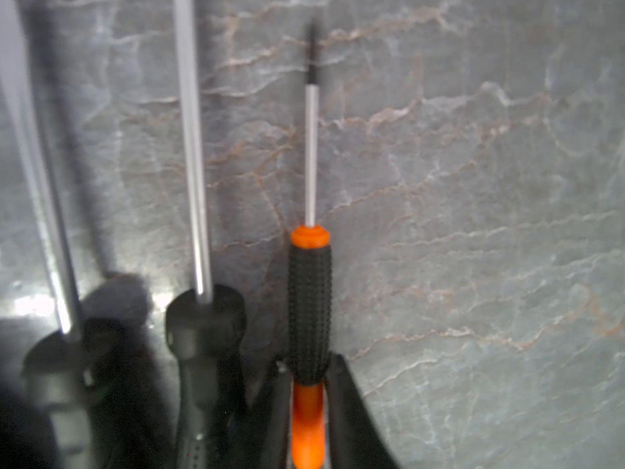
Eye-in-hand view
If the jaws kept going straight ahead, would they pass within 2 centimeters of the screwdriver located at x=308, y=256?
No
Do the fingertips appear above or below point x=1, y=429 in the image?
Above
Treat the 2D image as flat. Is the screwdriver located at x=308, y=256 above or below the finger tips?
Above
